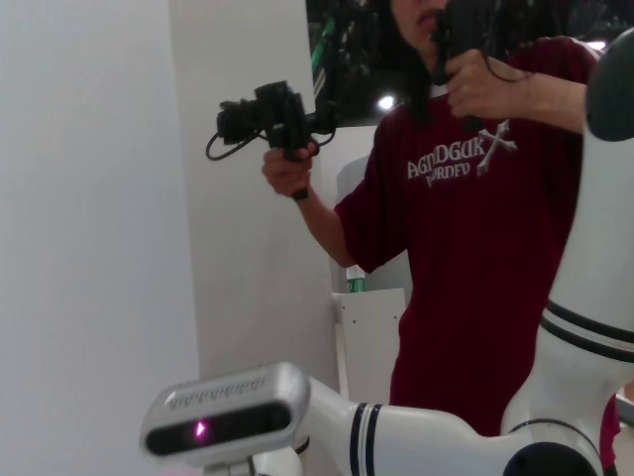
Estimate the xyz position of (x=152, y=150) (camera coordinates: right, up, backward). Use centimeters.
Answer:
(-19.1, 10.9, -72.9)

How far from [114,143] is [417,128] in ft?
1.878

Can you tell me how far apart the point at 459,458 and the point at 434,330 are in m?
0.563

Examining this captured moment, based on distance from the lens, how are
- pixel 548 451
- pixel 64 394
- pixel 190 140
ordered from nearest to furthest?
1. pixel 548 451
2. pixel 64 394
3. pixel 190 140

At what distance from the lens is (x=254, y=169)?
1.722m

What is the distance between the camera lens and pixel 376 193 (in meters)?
1.145

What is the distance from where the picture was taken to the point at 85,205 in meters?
0.710

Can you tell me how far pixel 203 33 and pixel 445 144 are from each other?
34.82 inches

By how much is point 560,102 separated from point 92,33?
1.922 feet

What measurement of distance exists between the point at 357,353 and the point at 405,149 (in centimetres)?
101.0

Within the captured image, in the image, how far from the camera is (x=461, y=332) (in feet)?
3.190

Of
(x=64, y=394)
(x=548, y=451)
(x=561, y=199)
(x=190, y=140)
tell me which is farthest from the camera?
(x=190, y=140)

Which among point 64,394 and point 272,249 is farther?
point 272,249

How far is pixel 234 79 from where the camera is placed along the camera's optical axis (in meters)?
1.672

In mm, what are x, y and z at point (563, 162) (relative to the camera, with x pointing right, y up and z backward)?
(378, 118, -911)

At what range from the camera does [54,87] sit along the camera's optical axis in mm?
704

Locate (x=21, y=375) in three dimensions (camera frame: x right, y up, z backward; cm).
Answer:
(-32.8, -15.3, -69.1)

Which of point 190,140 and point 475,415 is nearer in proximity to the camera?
point 475,415

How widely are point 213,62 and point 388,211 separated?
0.782 metres

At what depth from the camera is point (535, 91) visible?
31.24 inches

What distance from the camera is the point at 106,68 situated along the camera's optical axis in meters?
0.718

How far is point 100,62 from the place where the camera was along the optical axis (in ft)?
2.351
